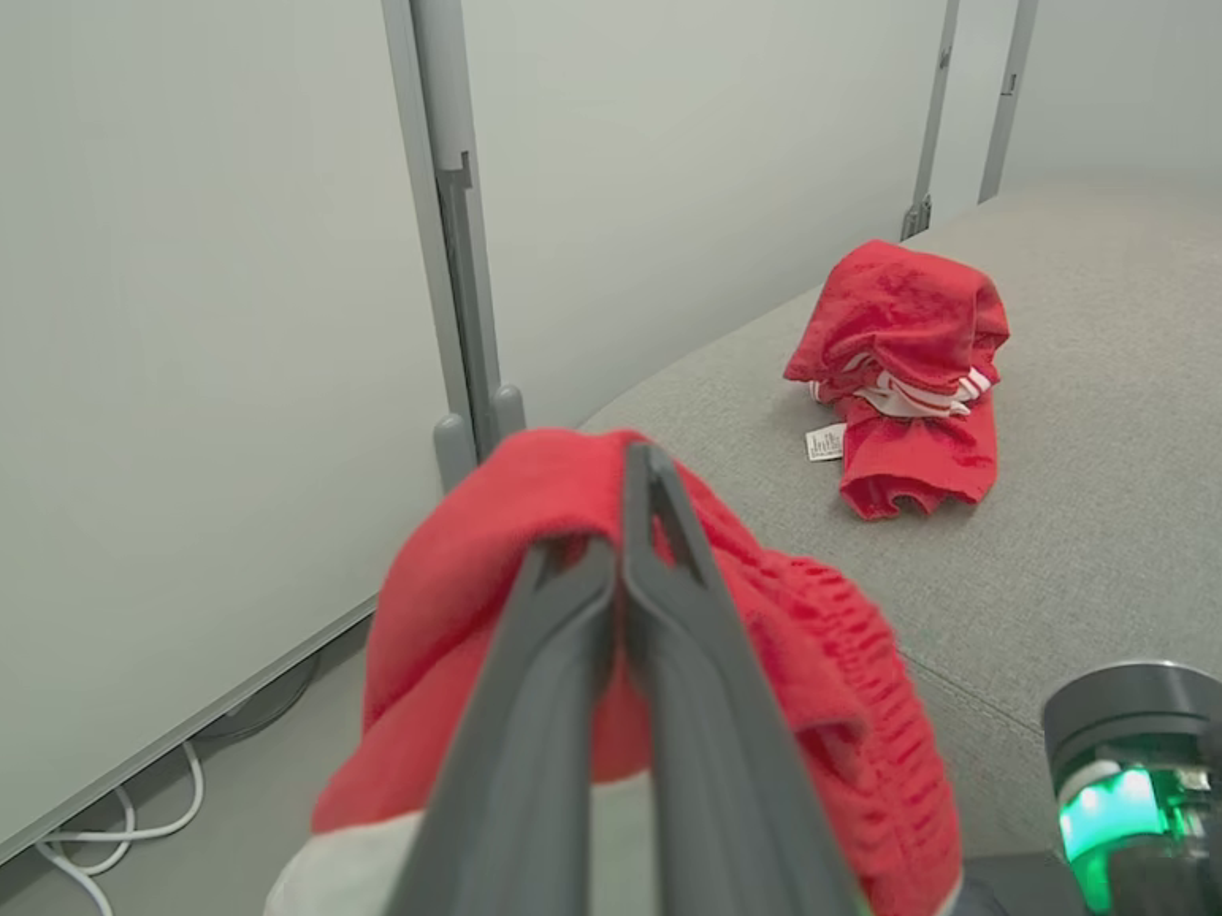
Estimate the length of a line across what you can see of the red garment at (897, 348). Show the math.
Real size: about 16.9 cm
Endpoints: (882, 517), (906, 250)
Size in pixels = sqrt((906 - 882)^2 + (517 - 250)^2) = 268 px
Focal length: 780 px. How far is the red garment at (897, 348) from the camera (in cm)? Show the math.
Distance = focal length * real size / size in pixels = 780 * 16.9 / 268 = 49.2 cm
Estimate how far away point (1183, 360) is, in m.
0.60
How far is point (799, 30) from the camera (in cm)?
104.4
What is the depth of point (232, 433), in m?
0.64
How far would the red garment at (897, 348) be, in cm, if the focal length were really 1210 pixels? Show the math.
Distance = focal length * real size / size in pixels = 1210 * 16.9 / 268 = 76.3 cm
